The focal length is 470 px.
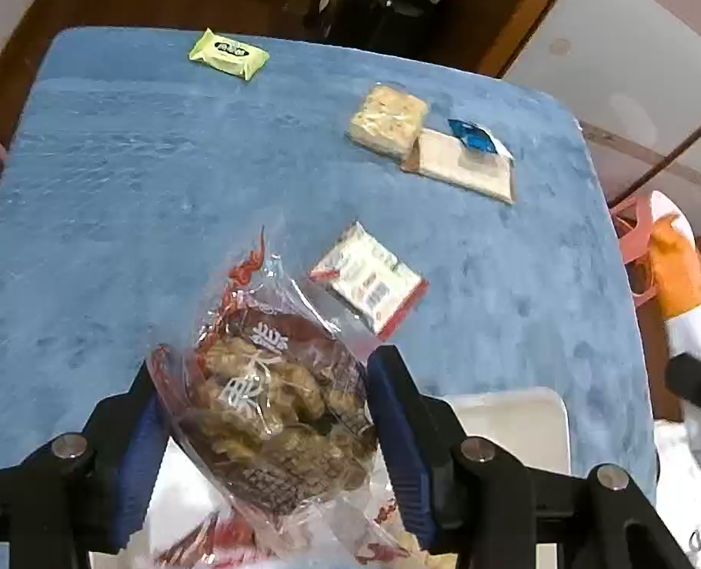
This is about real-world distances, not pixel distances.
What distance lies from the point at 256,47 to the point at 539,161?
35.3 cm

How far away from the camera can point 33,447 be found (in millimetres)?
272

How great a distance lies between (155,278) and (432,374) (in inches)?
9.38

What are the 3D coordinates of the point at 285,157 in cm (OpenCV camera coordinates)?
(-5.8, -11.6, 42.0)

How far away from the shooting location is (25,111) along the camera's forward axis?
35.0cm

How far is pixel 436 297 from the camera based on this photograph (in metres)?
0.419

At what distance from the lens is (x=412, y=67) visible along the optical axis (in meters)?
0.520

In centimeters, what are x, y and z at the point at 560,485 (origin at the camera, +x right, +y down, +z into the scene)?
(4.2, 3.9, 7.9)

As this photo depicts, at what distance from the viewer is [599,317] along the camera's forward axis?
1.571ft

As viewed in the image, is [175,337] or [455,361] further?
[455,361]

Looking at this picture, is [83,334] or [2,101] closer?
[83,334]

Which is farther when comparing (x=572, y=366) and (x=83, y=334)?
(x=572, y=366)

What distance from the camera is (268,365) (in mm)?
93

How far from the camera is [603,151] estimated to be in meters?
1.244

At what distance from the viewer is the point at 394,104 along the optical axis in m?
0.444

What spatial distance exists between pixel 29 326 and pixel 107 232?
0.329ft

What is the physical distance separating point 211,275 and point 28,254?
15.3cm
